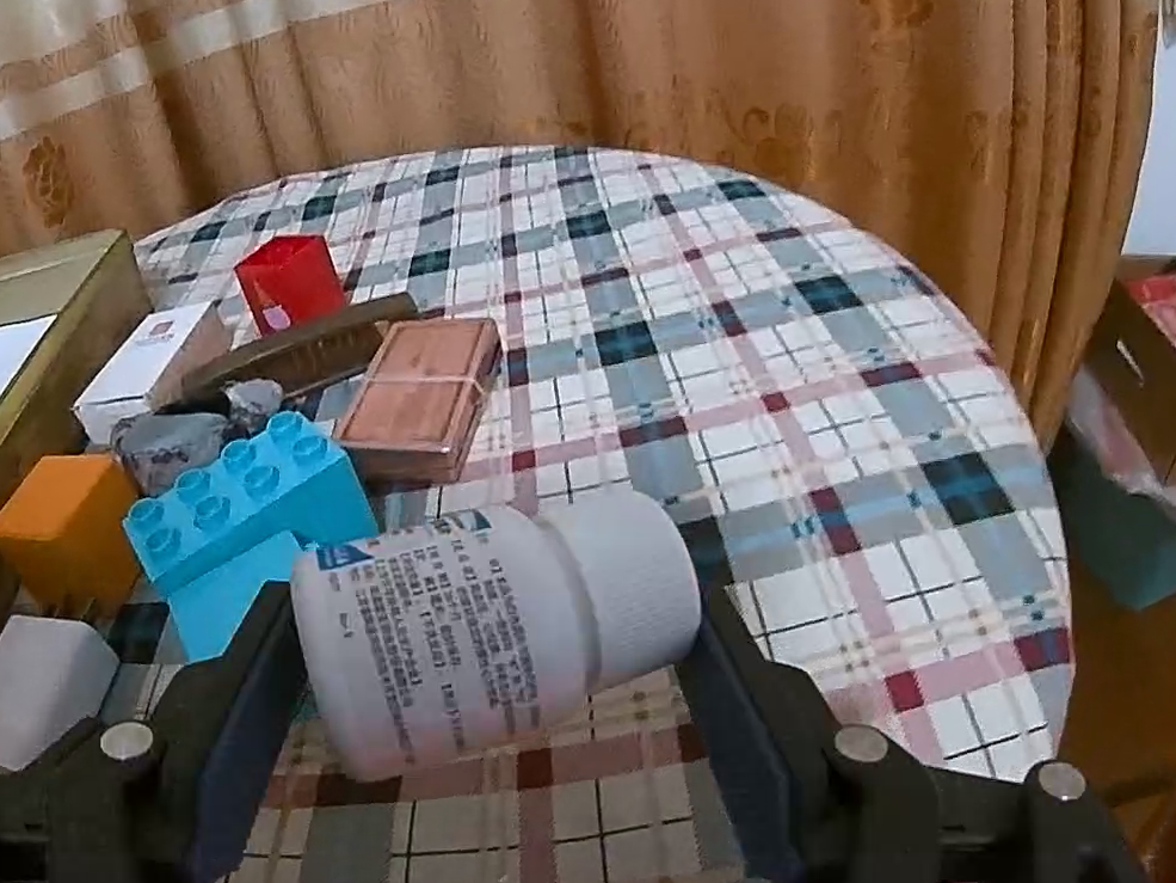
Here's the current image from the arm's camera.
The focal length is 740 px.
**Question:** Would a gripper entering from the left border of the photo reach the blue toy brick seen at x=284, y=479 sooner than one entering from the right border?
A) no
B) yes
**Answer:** B

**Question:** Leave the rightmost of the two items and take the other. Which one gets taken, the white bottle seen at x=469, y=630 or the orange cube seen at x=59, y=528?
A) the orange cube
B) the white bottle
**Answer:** A

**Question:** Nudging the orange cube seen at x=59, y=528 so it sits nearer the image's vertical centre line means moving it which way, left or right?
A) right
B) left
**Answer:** A

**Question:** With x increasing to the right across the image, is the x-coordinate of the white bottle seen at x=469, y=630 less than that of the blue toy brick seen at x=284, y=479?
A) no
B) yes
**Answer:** A

